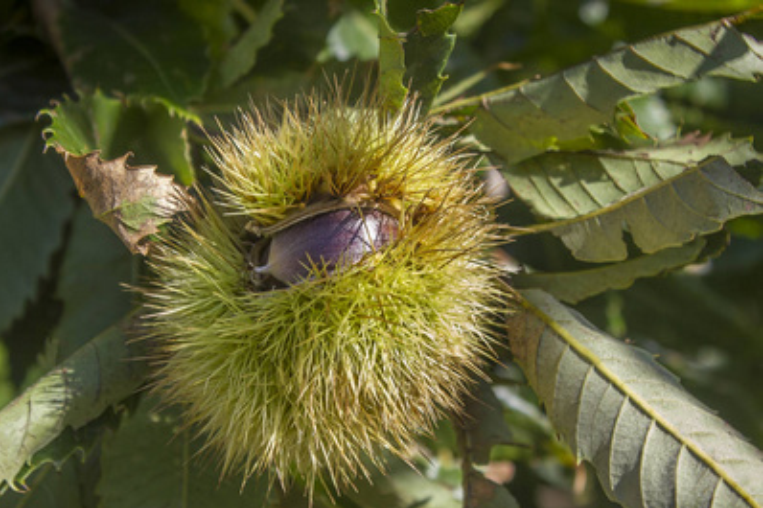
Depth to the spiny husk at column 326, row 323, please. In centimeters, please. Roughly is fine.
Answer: 23 centimetres.
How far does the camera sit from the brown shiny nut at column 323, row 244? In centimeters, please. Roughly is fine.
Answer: 23 centimetres.
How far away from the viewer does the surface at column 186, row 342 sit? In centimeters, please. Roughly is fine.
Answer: 24 centimetres.
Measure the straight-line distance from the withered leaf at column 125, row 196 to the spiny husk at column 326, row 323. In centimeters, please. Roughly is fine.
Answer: 4 centimetres.
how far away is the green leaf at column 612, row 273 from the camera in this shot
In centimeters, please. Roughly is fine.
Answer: 27 centimetres.
